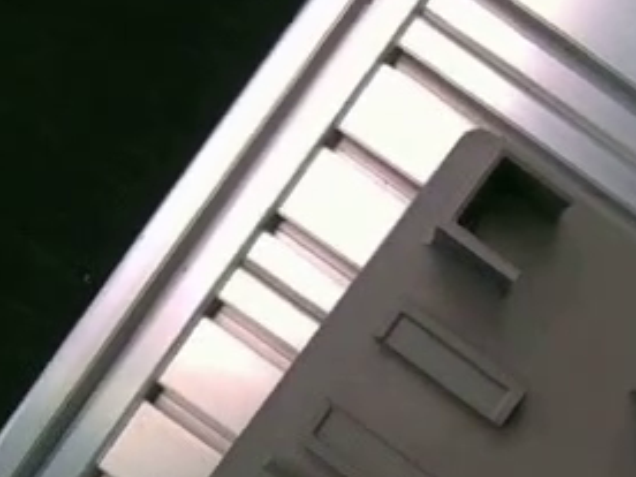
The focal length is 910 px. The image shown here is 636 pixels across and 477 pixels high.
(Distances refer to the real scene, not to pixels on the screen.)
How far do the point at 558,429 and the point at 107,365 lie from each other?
0.573 feet

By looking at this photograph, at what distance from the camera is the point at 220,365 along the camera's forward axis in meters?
0.35

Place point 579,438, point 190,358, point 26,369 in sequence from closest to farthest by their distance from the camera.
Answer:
point 579,438 < point 190,358 < point 26,369

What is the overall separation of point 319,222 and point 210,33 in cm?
89.9

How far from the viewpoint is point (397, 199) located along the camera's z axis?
35.4 centimetres

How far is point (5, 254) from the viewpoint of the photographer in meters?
1.19

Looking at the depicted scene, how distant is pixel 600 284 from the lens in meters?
0.34

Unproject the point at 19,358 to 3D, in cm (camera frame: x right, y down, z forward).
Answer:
(-37.3, 15.2, 117.0)

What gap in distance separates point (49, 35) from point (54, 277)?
0.31m

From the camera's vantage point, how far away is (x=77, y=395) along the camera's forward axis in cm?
35.4

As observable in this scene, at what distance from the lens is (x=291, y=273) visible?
1.159ft

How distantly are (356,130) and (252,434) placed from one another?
12.3cm

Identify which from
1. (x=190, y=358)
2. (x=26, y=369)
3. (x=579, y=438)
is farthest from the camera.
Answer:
(x=26, y=369)

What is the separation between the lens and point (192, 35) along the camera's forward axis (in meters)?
1.21

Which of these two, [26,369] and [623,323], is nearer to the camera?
[623,323]

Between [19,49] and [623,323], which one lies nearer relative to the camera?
[623,323]

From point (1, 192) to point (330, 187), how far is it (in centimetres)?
94.0

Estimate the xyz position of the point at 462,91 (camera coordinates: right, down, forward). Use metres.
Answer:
(0.056, -0.056, 0.359)

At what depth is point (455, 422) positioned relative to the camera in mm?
332

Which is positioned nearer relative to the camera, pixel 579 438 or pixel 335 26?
pixel 579 438

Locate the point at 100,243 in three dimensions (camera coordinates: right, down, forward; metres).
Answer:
(-0.270, 0.009, 1.181)

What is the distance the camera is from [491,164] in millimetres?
309

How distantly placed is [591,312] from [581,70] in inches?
3.76
